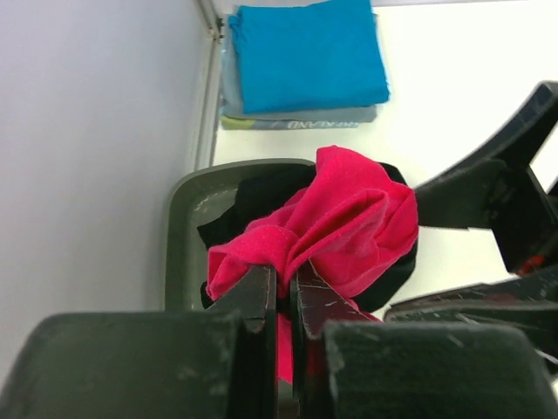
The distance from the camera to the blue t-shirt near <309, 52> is 0.542 meters.
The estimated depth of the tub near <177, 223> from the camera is 0.521 meters.
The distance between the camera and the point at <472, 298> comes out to 0.154 meters.
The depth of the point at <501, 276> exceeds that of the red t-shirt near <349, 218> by 0.349 meters.
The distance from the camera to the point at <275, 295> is 0.092 meters.
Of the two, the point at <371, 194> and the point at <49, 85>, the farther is the point at <49, 85>.
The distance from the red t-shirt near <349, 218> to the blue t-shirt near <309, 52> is 0.485 meters.
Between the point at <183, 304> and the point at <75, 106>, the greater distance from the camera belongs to the point at <183, 304>.
